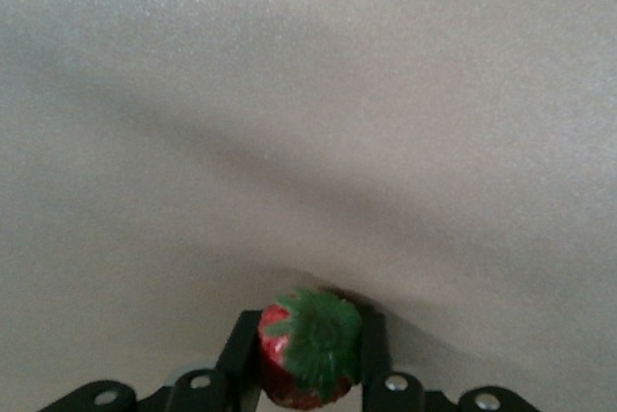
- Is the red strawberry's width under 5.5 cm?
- Yes.
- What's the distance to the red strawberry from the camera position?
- About 13.6 cm.
